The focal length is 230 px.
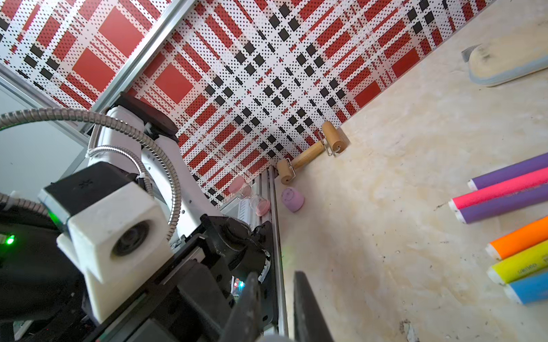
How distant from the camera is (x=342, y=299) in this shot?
12.18 inches

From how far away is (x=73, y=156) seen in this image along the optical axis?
0.678m

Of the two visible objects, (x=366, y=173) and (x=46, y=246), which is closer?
(x=46, y=246)

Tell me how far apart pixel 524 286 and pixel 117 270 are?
30.2 centimetres

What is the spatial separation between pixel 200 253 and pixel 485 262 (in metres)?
0.276

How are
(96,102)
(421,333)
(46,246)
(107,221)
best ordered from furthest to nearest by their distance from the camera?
(96,102) > (421,333) > (46,246) > (107,221)

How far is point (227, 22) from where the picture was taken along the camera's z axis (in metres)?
0.505

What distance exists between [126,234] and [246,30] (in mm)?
524

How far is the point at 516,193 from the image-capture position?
0.770 feet

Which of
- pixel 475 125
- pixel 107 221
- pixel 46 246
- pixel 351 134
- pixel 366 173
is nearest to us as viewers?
pixel 107 221

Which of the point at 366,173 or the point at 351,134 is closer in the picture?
the point at 366,173

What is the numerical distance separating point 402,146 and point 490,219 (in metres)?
0.170

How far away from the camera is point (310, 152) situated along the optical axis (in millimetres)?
550

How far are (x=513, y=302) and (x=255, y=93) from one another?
1.812ft

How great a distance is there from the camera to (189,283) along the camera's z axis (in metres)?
0.155

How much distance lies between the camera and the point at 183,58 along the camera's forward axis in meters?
0.536

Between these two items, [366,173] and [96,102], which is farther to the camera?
[96,102]

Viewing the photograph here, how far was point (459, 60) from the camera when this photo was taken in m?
0.416

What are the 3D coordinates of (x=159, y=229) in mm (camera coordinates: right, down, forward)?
(-62, 29, 126)

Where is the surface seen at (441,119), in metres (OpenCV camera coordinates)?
(0.276, -0.080, 0.368)

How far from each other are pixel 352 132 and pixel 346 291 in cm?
32.1

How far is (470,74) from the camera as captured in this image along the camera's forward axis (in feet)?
1.137

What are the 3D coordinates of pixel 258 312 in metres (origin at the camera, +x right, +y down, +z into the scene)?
(-0.005, 0.042, 0.076)
